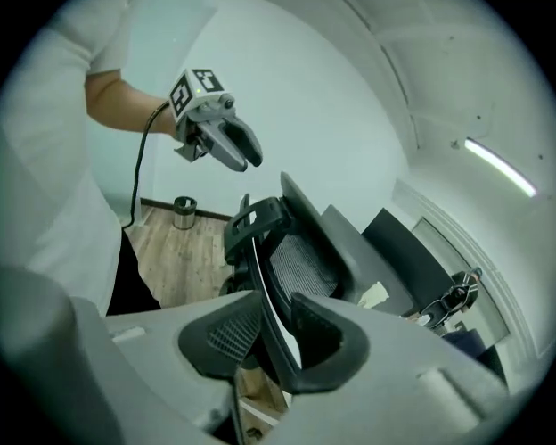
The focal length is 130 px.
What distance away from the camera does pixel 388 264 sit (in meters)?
0.714

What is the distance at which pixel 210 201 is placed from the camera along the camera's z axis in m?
1.675

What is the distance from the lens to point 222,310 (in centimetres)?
6.2

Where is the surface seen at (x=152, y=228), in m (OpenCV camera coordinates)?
(-1.450, 0.068, 1.215)

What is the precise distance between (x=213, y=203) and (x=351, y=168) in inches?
89.41

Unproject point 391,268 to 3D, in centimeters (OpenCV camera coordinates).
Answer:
(73.8, 29.8, 69.1)

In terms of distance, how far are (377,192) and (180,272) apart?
12.548 feet

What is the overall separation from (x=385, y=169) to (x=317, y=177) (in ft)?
5.878

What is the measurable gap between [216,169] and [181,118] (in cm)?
151.9

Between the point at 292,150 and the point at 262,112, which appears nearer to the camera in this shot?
the point at 262,112

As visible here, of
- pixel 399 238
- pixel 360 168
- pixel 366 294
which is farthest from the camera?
pixel 360 168

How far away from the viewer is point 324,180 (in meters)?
2.046

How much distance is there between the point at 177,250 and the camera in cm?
124.0

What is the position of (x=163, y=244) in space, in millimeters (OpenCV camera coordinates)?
(-1240, 239, 1179)

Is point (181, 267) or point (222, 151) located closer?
point (222, 151)

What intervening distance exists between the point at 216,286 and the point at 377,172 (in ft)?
10.929

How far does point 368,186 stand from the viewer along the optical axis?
2.467 metres

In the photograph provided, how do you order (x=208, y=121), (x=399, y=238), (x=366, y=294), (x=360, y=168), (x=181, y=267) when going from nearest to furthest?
1. (x=208, y=121)
2. (x=366, y=294)
3. (x=399, y=238)
4. (x=181, y=267)
5. (x=360, y=168)

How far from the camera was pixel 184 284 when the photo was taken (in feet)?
3.416

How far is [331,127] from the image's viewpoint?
5.046 ft

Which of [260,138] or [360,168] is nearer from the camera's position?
[260,138]

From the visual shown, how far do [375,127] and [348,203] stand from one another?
1.507 meters

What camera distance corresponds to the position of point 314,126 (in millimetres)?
1468
